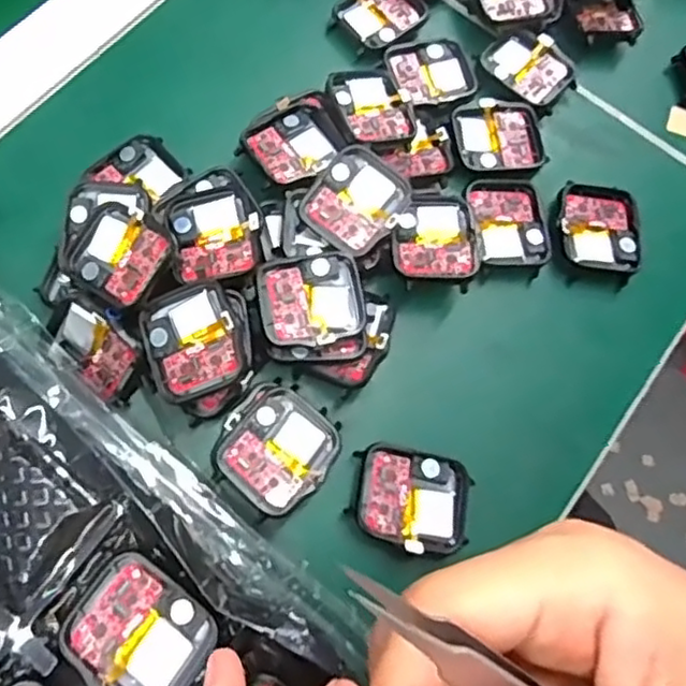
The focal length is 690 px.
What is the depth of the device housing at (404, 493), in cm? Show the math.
Opposite edges: (350, 506), (467, 506)
Physical span ≈ 4.7 cm
Span in pixels = 467 − 350 = 117 px
Distance from the camera = focal length × physical span / span in pixels = 690 × 4.7 / 117 = 27.7 cm
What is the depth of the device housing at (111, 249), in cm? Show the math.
Opposite edges: (149, 214), (94, 294)
Physical span ≈ 4.0 cm
Span in pixels = √((149 − 94)² + (294 − 214)²) = 97 px
Distance from the camera = focal length × physical span / span in pixels = 690 × 4.0 / 97 = 28.5 cm
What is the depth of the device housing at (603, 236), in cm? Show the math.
Opposite edges: (599, 187), (599, 271)
Physical span ≈ 3.9 cm
Span in pixels = 271 − 187 = 84 px
Distance from the camera = focal length × physical span / span in pixels = 690 × 3.9 / 84 = 32.0 cm
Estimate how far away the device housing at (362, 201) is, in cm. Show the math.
Opposite edges: (386, 163), (325, 240)
Physical span ≈ 4.2 cm
Span in pixels = √((386 − 325)² + (240 − 163)²) = 98 px
Distance from the camera = focal length × physical span / span in pixels = 690 × 4.2 / 98 = 29.6 cm
